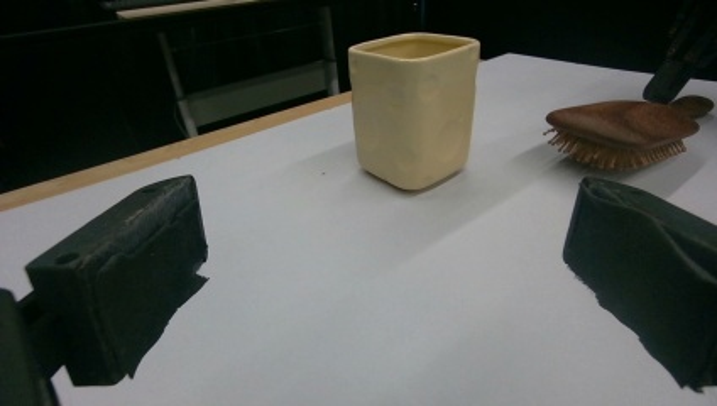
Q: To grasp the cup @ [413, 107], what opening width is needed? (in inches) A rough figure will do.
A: Somewhere near 4 in.
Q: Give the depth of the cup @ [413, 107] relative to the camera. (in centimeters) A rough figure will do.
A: Roughly 26 cm.
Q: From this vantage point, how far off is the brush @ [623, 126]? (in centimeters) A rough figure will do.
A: I'd say 29 cm.
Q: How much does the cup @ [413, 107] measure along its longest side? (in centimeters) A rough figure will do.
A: Around 14 cm long.
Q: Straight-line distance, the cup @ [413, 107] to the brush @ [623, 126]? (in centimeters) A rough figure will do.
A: I get 18 cm.
